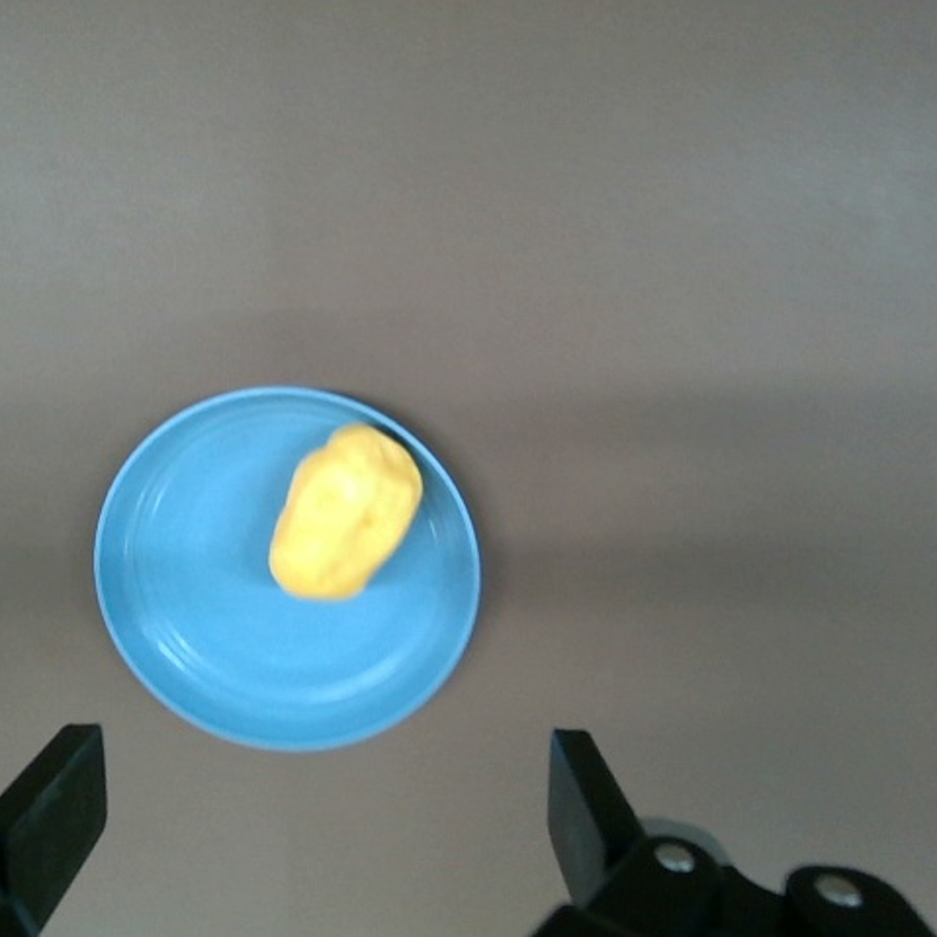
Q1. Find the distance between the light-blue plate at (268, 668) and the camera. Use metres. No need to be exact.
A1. Roughly 0.42 metres.

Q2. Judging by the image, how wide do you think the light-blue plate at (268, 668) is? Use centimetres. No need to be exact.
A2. Roughly 20 centimetres.

